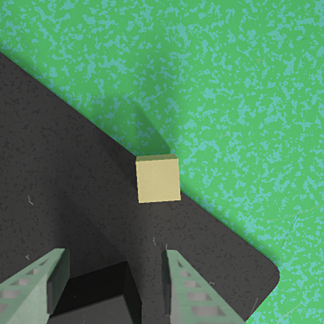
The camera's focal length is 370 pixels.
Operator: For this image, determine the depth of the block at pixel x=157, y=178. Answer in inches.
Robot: 7.0 inches
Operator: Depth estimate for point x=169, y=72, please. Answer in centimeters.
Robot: 19.2 centimeters
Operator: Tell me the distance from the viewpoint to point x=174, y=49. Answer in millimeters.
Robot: 191 millimeters
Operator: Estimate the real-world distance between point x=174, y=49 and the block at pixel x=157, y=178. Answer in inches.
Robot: 2.7 inches
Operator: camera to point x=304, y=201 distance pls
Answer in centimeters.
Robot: 20.6 centimeters
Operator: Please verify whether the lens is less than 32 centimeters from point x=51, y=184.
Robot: Yes
